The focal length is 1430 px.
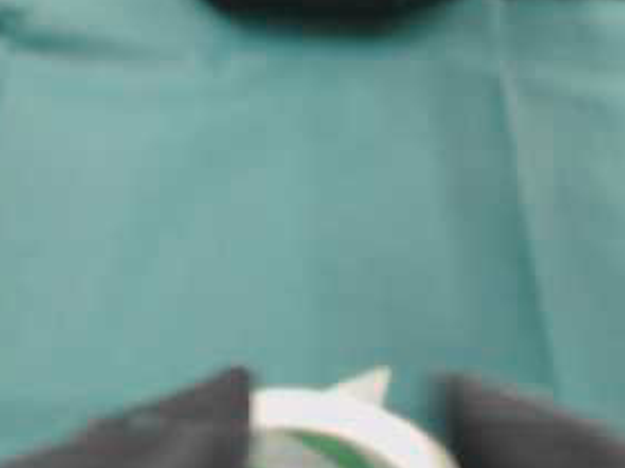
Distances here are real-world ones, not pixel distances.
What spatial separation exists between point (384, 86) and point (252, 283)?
0.16 metres

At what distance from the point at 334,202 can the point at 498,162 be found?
78 mm

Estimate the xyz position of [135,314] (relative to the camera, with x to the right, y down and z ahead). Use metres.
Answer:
(-0.063, 0.029, 0.511)

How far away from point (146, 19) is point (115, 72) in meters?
0.05

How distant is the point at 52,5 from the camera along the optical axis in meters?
0.69

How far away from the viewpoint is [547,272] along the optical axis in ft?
1.78

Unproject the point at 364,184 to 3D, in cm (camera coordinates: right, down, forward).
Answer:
(2.1, -2.0, 58.6)

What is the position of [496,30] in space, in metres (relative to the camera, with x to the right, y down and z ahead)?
(0.090, -0.100, 0.710)

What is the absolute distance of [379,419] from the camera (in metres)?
0.40

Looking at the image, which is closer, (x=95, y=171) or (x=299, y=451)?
(x=299, y=451)

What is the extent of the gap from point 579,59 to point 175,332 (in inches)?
11.19

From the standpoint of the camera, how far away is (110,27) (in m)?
0.68

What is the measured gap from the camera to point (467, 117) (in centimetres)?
63.6

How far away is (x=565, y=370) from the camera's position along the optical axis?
49.4cm

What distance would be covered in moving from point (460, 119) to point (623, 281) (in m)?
0.13

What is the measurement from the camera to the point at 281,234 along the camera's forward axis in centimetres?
55.4

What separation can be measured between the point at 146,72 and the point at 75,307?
0.565 ft

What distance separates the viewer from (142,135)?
0.61 meters

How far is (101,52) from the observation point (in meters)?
0.67
